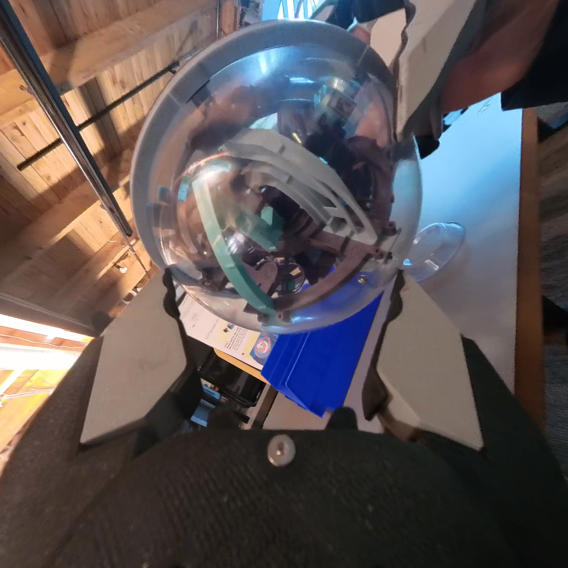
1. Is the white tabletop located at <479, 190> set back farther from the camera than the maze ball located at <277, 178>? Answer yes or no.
Yes.
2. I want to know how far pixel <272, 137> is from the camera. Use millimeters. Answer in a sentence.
From the viewpoint of this photo, pixel <272, 137> is 90 millimeters away.
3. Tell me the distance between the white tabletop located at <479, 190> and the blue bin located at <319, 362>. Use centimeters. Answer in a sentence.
As the crow flies, the white tabletop located at <479, 190> to the blue bin located at <319, 362> is 36.0 centimeters.
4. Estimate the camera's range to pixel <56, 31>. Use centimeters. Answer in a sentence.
In camera coordinates, pixel <56, 31> has a depth of 197.3 centimeters.
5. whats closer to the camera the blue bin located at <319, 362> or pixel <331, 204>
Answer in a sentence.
The blue bin located at <319, 362> and pixel <331, 204> differ in depth, and the closer of them is pixel <331, 204>.
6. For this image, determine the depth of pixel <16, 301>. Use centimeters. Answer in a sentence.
Along the camera's viewing axis, pixel <16, 301> is 259.2 centimeters out.
